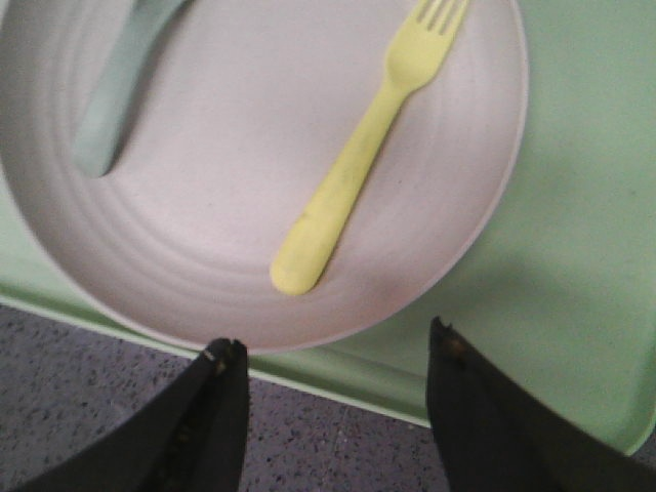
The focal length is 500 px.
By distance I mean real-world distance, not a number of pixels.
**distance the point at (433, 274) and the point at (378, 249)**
3.2 cm.

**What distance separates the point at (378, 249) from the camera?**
23.6 cm.

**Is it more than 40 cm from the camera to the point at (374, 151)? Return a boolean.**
False

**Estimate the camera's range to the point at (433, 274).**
21.4 cm.

